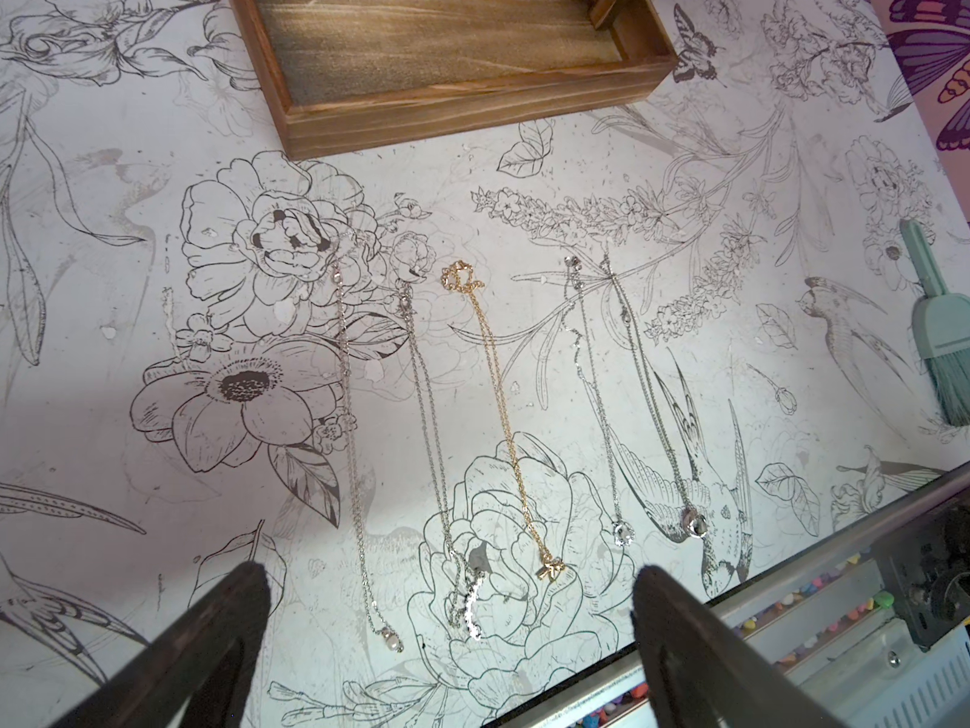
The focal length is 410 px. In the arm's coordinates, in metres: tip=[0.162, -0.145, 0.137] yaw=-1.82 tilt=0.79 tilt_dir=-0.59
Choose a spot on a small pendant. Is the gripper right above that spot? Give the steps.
Small pendant: pixel (624, 532)
Going straight down, the gripper lands at: (375, 523)
Gap right in the picture: about 0.156 m
Gap up in the picture: about -0.011 m
Picture right, in the arm's axes = (cos(yaw), sin(yaw)) = (cos(-1.82), sin(-1.82)) = (-0.247, -0.969)
Picture up, in the arm's axes = (-sin(yaw), cos(yaw)) = (0.969, -0.247)
Move = gap right * picture right + gap up * picture up = 0.156 * (-0.247, -0.969) + (-0.011) * (0.969, -0.247) = (-0.049, -0.148) m
Target = tip + move = (0.162, -0.145) + (-0.049, -0.148) = (0.113, -0.293) m
Length of the move = sqrt((-0.049)^2 + (-0.148)^2) = 0.156 m
Lined up (within 0.02 m)? 0.156 >= 0.02, so no
